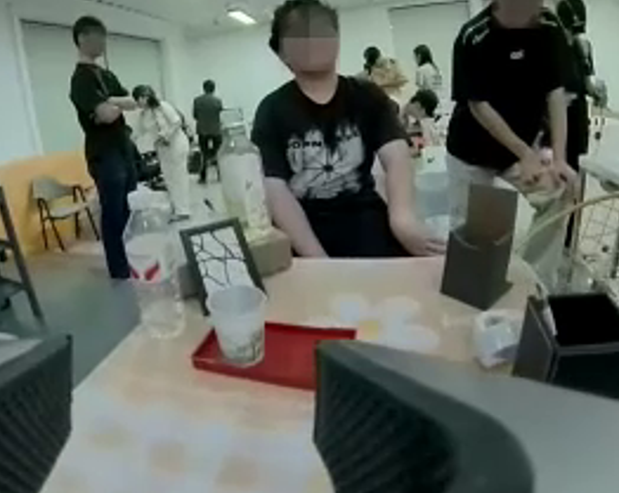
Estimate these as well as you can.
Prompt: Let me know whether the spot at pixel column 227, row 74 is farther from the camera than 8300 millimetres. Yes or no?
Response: No

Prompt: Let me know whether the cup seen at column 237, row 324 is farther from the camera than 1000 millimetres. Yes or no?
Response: No

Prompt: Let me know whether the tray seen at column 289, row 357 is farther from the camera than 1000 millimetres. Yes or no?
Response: No

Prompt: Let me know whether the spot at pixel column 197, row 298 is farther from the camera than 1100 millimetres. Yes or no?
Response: No

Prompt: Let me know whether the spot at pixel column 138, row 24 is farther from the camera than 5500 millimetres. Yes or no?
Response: No

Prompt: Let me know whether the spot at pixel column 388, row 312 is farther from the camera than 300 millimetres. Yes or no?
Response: Yes

